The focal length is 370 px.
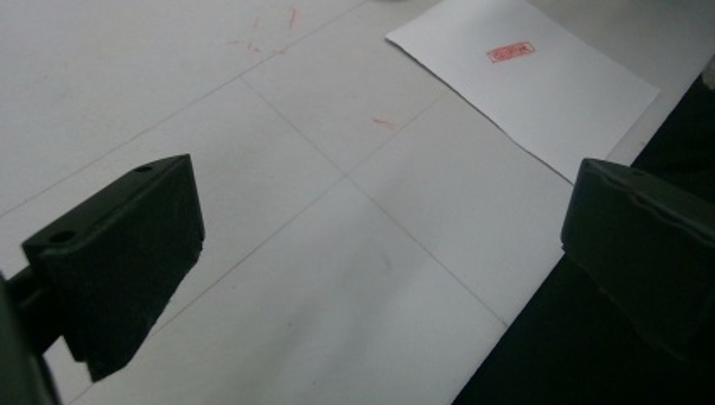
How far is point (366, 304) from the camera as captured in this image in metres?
0.166

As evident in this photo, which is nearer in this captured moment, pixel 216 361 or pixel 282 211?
pixel 216 361

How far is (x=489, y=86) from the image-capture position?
0.230m

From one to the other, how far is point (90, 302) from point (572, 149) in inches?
9.35

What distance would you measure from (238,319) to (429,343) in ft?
0.275

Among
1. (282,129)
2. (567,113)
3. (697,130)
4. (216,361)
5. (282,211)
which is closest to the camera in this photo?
(216,361)

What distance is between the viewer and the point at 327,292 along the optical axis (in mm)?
166

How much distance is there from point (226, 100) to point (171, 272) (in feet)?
0.509

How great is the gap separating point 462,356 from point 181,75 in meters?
0.214

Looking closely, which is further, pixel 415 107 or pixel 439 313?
pixel 415 107

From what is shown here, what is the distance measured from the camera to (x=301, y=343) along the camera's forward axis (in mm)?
156

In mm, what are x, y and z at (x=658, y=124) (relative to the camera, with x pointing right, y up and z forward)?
(193, 50, 231)

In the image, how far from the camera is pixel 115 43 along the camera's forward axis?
220 mm

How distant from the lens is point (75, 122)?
193 millimetres

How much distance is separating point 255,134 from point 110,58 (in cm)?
10.3

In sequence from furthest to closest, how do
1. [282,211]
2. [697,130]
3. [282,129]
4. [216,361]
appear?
1. [697,130]
2. [282,129]
3. [282,211]
4. [216,361]

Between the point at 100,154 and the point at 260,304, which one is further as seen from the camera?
the point at 100,154

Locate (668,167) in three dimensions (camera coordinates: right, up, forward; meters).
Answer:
(0.238, 0.026, 0.275)

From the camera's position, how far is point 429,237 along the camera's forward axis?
0.183 metres

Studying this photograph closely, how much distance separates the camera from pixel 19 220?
0.167 metres

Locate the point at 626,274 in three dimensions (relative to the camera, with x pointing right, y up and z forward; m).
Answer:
(0.054, -0.014, 0.072)

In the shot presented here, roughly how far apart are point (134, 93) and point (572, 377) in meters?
0.277

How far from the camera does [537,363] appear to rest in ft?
0.584
